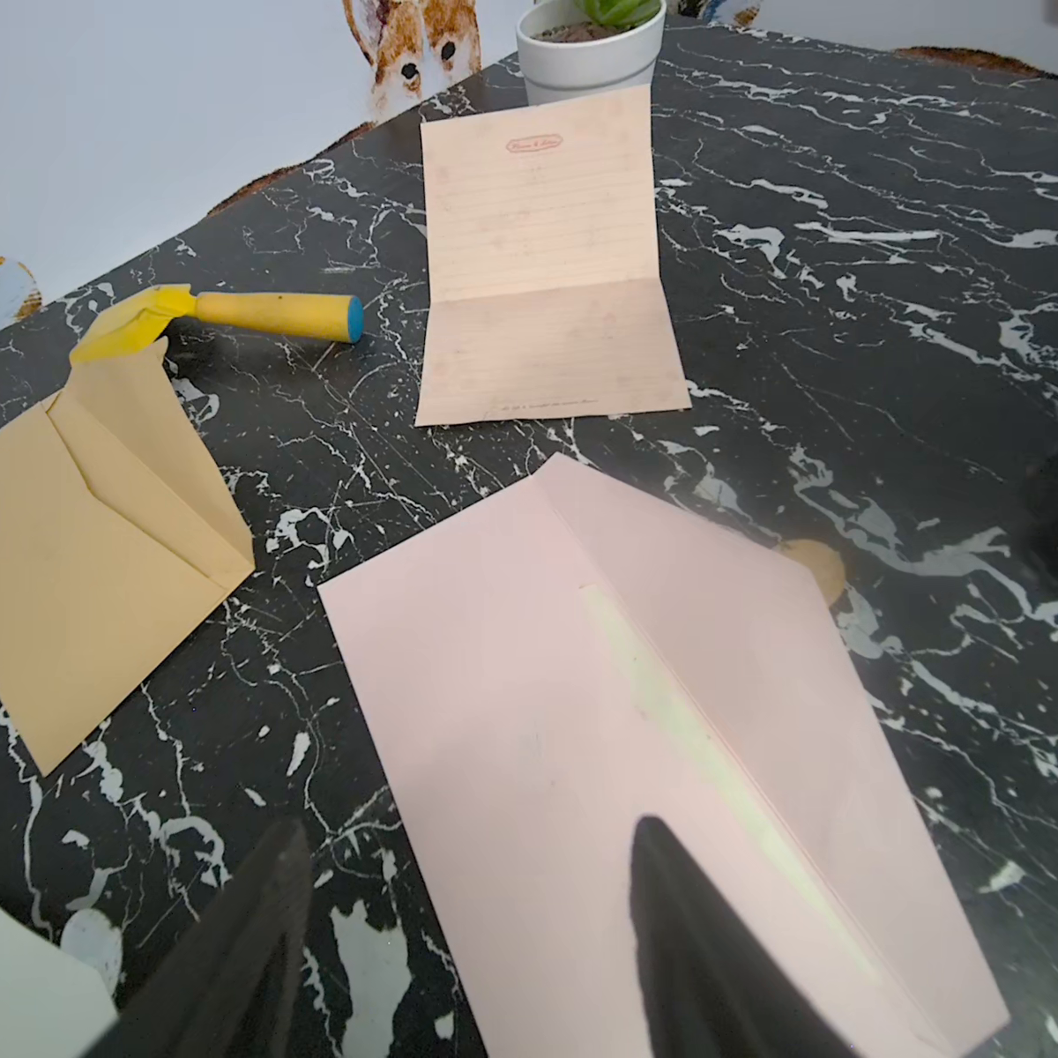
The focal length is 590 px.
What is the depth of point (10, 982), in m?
0.195
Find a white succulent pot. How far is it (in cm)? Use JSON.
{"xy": [569, 71], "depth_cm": 35.5}
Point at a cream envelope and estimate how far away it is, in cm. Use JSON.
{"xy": [80, 541], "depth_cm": 29.7}
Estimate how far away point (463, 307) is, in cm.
36.2
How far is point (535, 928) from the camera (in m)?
0.183
